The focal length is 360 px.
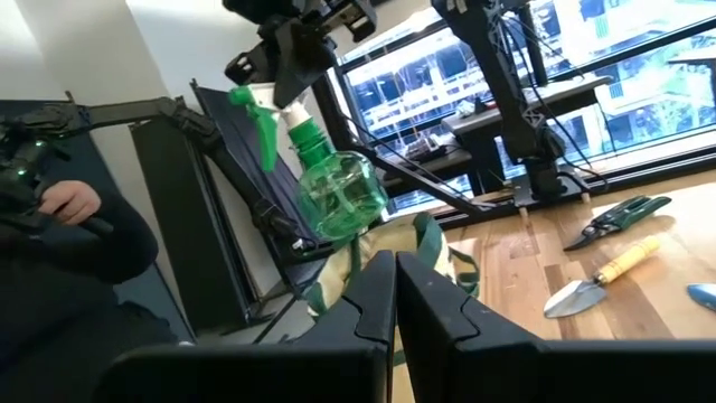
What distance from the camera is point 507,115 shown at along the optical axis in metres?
0.649

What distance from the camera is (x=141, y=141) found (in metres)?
2.818

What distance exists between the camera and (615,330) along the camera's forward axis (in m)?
0.343

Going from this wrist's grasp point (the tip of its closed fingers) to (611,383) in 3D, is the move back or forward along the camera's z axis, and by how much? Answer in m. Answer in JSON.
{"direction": "back", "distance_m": 0.073}

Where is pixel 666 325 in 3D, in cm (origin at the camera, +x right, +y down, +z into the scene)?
(27.6, 11.3, 32.9)

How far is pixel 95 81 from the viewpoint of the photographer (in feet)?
9.243

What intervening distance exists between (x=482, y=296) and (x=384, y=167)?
366 millimetres

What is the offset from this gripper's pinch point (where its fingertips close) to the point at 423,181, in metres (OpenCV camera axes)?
(0.108, -0.059, 0.630)

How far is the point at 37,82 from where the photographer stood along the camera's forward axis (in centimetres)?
266.9

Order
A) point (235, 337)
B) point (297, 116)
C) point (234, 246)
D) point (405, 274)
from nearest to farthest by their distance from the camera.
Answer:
point (405, 274), point (297, 116), point (235, 337), point (234, 246)

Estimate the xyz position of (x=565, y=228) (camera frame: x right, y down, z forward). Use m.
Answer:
(0.318, 0.043, 0.573)

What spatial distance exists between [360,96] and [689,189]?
362.2cm

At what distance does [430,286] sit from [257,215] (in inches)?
33.54

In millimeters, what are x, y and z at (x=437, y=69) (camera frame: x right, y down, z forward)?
(717, -1298, 3562)

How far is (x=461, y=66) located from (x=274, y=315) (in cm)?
281.5

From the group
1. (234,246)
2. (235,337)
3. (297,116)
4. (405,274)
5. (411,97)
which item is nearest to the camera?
(405,274)

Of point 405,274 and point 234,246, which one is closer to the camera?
point 405,274

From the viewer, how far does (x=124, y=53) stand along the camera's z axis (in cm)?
274.6

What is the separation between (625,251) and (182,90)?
10.390 ft

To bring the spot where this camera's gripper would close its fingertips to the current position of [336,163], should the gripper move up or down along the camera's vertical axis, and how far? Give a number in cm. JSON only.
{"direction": "up", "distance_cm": 5.3}

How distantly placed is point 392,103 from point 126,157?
249.3 centimetres

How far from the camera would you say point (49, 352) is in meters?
0.609

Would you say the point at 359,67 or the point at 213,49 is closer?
the point at 213,49

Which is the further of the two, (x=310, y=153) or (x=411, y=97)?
(x=411, y=97)

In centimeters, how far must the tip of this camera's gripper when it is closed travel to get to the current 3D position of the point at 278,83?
26.9

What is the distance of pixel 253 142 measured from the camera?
3186 millimetres

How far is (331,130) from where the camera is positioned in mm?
766
